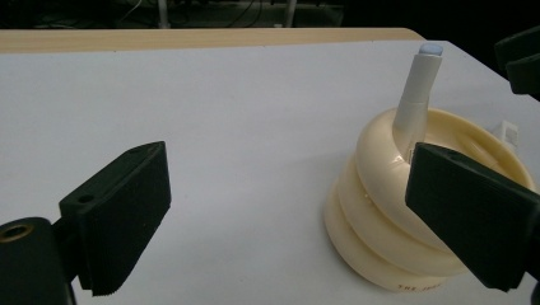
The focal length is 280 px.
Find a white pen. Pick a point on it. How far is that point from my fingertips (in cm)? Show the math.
Where the fingertips would meet: at (295, 168), depth: about 11.2 cm
White pen: at (412, 113), depth: about 15.6 cm
Forward = object depth - fingertip depth = 15.6 - 11.2 = 4.4 cm
Right of the fingertips: about 7.1 cm
Down from the fingertips: about -2.9 cm
Distance = sqrt(forward^2 + right^2 + down^2) = sqrt(4.4^2 + 7.1^2 + (-2.9)^2) = 8.8 cm
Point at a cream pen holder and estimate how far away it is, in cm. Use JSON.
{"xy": [385, 242], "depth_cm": 16.1}
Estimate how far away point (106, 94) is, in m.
0.28
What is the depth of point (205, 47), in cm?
41.1
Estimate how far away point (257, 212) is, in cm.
22.3
